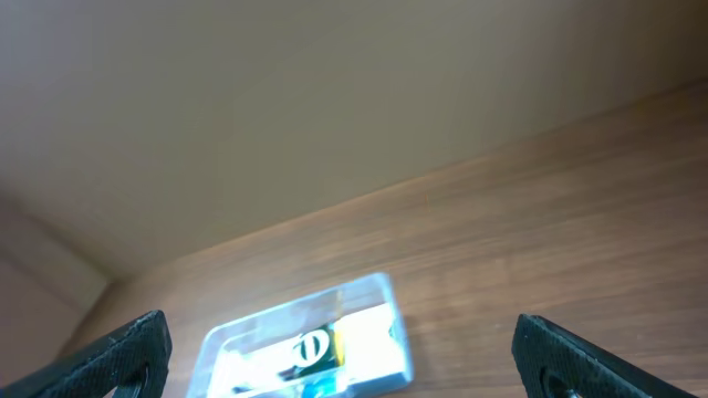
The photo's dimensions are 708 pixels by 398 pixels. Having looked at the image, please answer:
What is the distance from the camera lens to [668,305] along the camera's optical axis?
16.29 inches

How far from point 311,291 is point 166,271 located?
0.543 m

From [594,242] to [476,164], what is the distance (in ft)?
0.974

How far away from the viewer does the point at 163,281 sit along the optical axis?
97.1 cm

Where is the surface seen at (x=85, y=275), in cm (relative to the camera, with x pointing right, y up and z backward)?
(-78.8, -23.3, -105.7)

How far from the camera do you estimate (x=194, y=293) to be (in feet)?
2.811

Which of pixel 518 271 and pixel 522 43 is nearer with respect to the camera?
pixel 518 271

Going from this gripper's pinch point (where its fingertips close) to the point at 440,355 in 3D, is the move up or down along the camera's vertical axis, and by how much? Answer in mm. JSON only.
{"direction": "down", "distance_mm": 180}

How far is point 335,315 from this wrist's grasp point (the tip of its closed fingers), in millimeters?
488

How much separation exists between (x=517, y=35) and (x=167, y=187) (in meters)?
0.819

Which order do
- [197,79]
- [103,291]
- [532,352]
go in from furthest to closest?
[103,291] > [197,79] > [532,352]

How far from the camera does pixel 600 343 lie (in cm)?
41.5

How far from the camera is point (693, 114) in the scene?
61.0 centimetres

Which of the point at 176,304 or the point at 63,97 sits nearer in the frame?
the point at 63,97

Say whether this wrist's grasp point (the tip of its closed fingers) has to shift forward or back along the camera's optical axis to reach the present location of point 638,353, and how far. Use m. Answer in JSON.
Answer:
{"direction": "forward", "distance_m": 0.297}

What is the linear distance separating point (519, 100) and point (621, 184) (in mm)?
238

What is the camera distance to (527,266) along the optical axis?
0.531 meters

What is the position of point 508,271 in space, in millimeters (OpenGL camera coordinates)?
(237, -111, -539)

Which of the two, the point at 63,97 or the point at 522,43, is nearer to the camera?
the point at 522,43

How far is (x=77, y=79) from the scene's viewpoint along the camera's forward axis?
711 mm

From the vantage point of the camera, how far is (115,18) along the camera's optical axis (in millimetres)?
639

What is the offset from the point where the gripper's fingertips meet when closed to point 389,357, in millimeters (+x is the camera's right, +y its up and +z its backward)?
(51, -175, -373)

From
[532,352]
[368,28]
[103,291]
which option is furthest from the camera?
[103,291]

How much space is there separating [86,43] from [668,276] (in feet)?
3.265

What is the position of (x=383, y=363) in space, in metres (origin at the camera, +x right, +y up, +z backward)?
(0.042, -0.216, -0.467)

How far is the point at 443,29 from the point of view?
2.058ft

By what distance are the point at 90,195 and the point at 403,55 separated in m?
0.831
